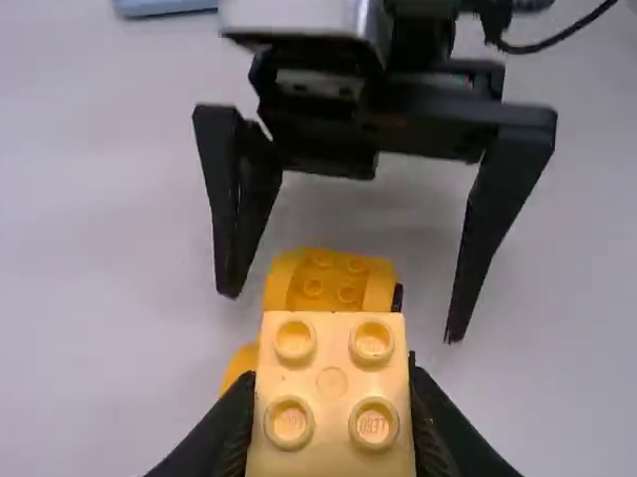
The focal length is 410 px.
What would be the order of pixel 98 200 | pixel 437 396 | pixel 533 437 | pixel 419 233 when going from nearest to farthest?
pixel 437 396
pixel 533 437
pixel 419 233
pixel 98 200

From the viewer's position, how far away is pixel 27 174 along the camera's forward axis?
29.0 cm

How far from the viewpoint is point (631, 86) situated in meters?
0.29

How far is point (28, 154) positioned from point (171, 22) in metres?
0.20

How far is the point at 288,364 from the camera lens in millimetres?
86

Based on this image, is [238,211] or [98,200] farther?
[98,200]

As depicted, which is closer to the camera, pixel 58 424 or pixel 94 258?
pixel 58 424

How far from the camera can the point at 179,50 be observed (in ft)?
1.25

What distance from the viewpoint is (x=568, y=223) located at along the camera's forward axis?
223 millimetres

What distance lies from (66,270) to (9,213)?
0.241 feet

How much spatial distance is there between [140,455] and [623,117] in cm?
34.8

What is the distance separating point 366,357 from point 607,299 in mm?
170

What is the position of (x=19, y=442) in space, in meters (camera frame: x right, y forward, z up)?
(-0.128, 0.178, -0.088)

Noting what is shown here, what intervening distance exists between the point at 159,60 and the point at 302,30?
315 mm

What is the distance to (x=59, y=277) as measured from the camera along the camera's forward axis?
232 mm

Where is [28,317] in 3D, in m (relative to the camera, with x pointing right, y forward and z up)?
(-0.151, 0.217, -0.042)

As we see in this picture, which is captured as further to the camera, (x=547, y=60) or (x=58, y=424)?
(x=547, y=60)

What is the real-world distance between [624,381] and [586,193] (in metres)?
0.11

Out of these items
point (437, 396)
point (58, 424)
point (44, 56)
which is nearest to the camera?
point (437, 396)

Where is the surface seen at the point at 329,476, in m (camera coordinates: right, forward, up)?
(0.002, 0.076, -0.045)

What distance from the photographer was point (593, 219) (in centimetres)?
22.3

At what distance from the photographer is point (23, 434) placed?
0.591ft

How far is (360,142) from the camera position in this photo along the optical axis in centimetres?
18.6
